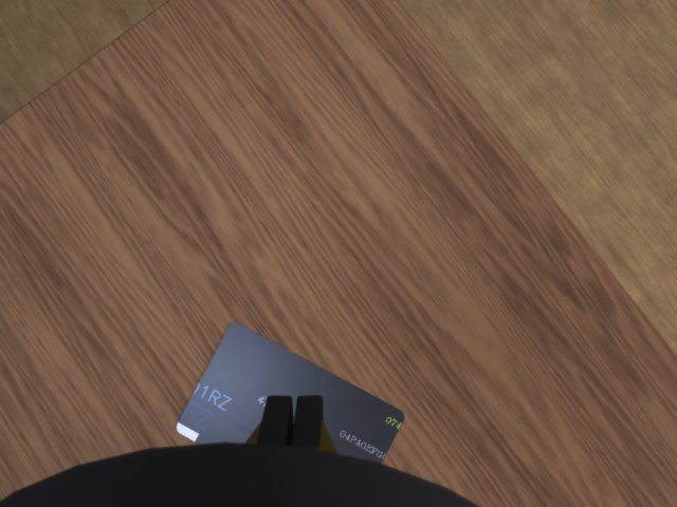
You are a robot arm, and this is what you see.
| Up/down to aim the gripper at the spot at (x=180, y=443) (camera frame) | down |
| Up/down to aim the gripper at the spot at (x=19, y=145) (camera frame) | up |
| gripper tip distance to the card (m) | 0.11 |
